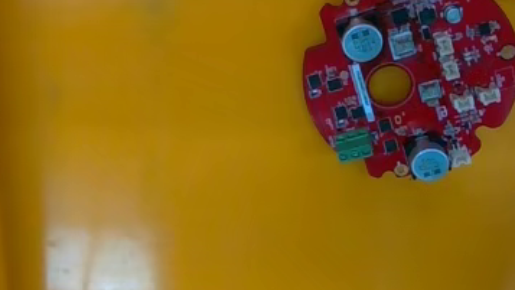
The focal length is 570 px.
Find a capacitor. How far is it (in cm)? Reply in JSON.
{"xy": [359, 39], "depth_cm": 22.6}
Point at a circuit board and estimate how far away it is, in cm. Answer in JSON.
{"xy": [460, 62], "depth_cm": 24.0}
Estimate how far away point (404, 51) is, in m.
0.241
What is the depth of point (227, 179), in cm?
27.3
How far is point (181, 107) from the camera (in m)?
0.259
